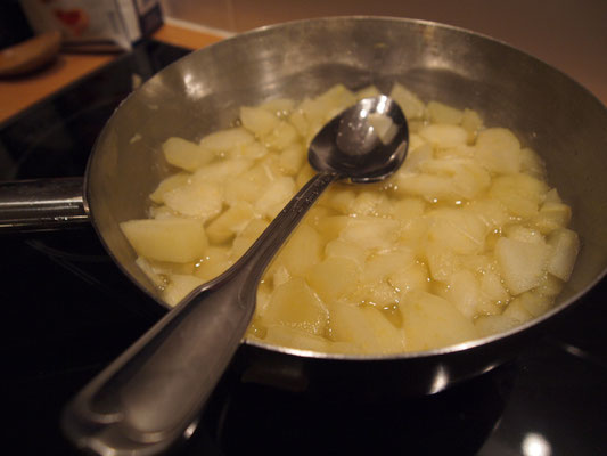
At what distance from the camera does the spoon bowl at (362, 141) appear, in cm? 28.2
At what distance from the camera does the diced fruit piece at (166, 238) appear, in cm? 22.5
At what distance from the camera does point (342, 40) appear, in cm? 30.2
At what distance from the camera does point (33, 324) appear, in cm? 23.5
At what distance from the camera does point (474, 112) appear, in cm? 29.2
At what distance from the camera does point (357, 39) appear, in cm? 30.1
